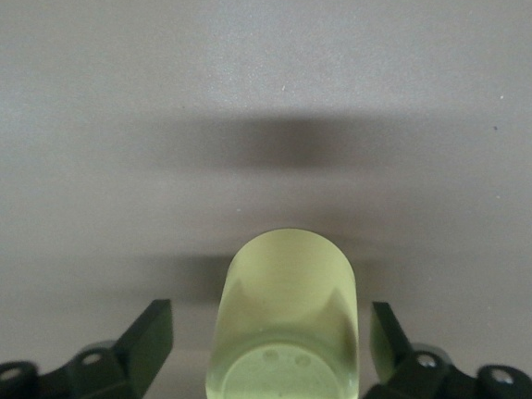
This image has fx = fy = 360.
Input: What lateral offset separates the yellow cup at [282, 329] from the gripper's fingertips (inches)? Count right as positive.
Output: 0.2
